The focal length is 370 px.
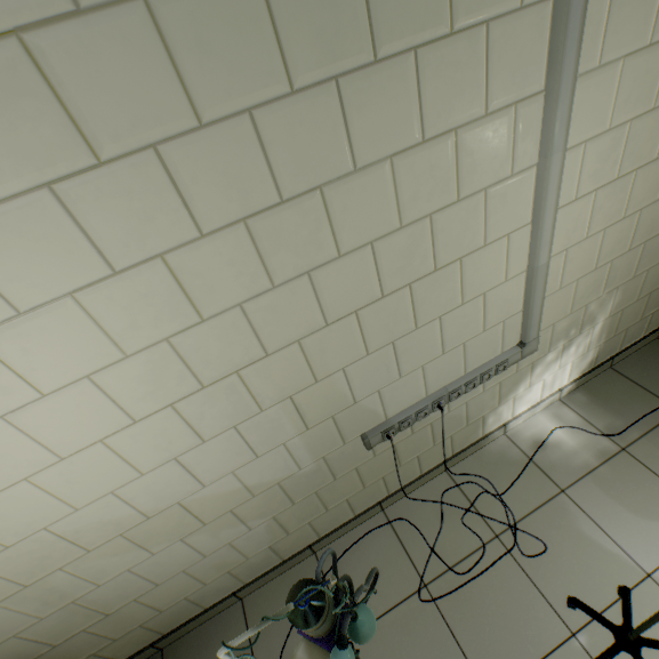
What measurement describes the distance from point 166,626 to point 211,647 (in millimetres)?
284

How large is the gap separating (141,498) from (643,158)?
265 centimetres

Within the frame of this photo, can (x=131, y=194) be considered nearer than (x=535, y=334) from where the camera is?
Yes

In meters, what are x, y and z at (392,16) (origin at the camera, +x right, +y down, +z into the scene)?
(0.17, -0.82, 0.94)

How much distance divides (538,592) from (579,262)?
1.73 m

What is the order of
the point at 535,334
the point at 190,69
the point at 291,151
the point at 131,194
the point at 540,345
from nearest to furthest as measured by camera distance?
the point at 190,69, the point at 131,194, the point at 291,151, the point at 535,334, the point at 540,345

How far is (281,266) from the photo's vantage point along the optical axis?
1.20 metres

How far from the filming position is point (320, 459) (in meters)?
1.85

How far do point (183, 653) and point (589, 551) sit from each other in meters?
2.34

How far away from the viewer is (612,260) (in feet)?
6.48

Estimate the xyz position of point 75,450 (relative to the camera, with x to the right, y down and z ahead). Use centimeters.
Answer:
(-85, 41, 126)

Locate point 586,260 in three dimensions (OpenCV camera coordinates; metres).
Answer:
(1.35, -0.36, 1.87)

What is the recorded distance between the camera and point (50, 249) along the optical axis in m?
0.93

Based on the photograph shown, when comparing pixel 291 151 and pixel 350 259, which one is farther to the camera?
pixel 350 259

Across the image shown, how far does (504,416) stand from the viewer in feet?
8.03

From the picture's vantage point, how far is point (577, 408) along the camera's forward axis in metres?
2.54

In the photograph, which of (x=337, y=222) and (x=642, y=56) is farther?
(x=642, y=56)

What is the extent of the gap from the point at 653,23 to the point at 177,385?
2127 millimetres

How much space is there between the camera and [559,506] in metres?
2.14

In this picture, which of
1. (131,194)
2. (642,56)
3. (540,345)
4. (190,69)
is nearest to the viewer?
(190,69)

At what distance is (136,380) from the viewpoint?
1.21m

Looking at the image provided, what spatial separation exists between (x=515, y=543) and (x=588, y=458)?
0.74 meters

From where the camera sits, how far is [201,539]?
1808mm
